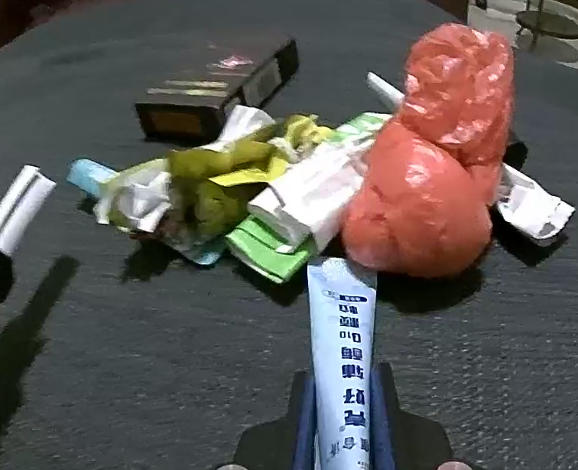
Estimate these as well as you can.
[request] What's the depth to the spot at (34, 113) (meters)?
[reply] 0.296
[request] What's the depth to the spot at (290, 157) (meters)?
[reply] 0.181
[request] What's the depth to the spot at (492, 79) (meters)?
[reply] 0.140
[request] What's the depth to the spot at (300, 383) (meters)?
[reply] 0.109
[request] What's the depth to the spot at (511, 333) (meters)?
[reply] 0.133
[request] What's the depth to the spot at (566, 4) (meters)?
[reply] 1.574
